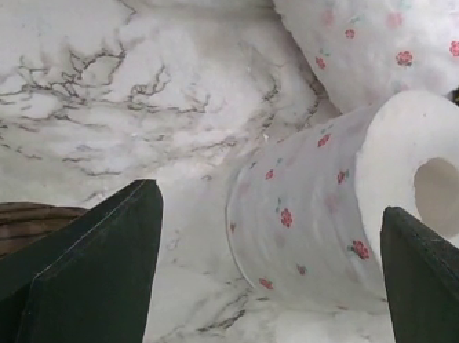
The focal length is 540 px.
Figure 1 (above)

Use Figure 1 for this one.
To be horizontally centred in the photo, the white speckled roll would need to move left.
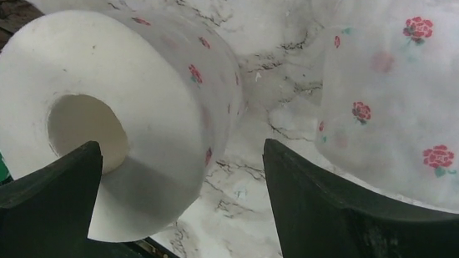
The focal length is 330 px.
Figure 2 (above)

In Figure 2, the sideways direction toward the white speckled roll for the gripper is left.
